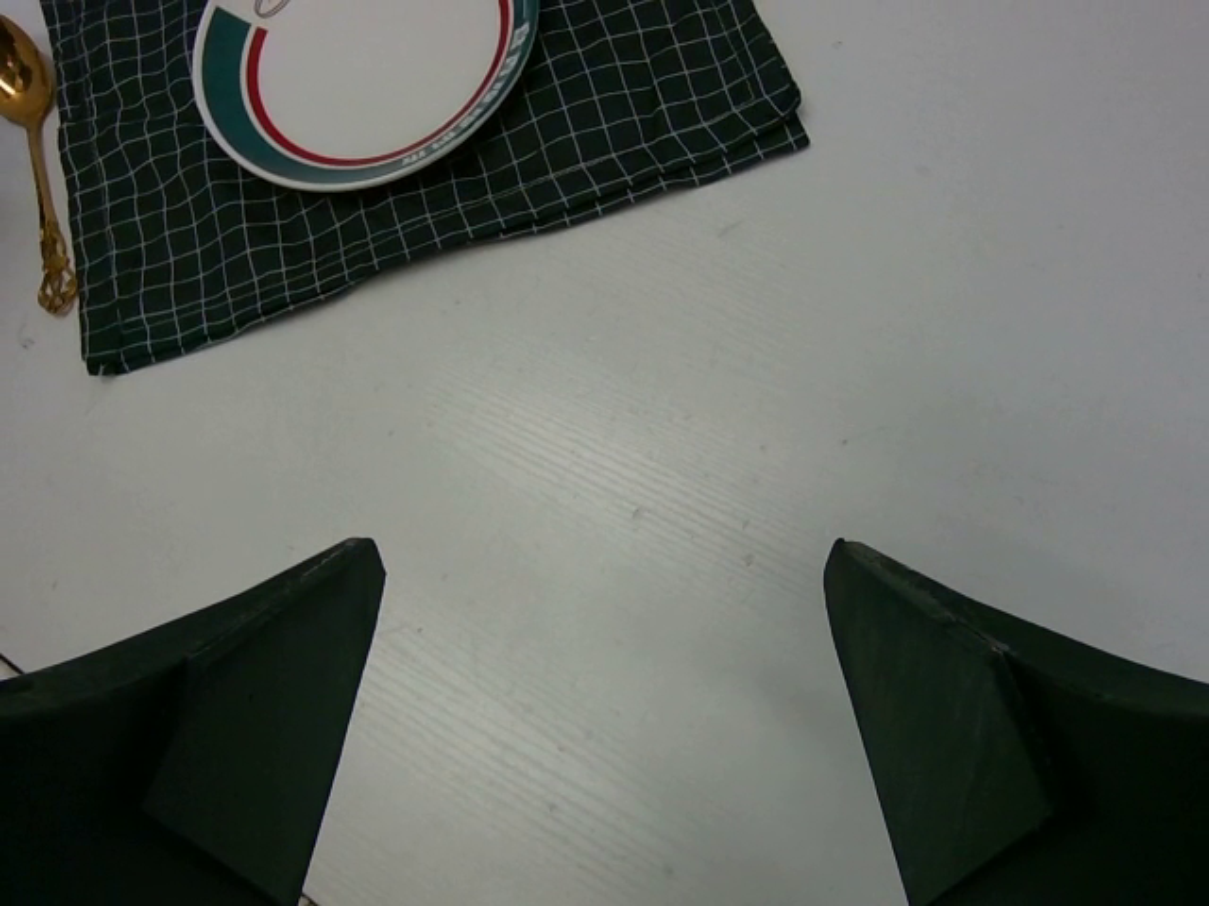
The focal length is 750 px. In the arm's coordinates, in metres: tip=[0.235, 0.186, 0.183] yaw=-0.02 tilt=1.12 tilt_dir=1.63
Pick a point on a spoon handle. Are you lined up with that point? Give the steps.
Spoon handle: at (48, 246)
Where the gripper would land if lowered vertically: (669, 604)
Offset right in the picture ≈ -0.355 m
Offset up in the picture ≈ 0.205 m
Picture right, in the arm's axes = (cos(yaw), sin(yaw)) = (cos(-0.02), sin(-0.02)) = (1.000, -0.020)
Picture up, in the arm's axes = (-sin(yaw), cos(yaw)) = (0.020, 1.000)
Move = offset right × picture right + offset up × picture up = -0.355 × (1.000, -0.020) + 0.205 × (0.020, 1.000) = (-0.351, 0.212) m
Goal = tip + move = (0.235, 0.186) + (-0.351, 0.212) = (-0.116, 0.398) m
Distance to move = √((-0.351)² + 0.212²) = 0.410 m
Lined up (within 0.02 m)? 0.410 ≥ 0.02, so no
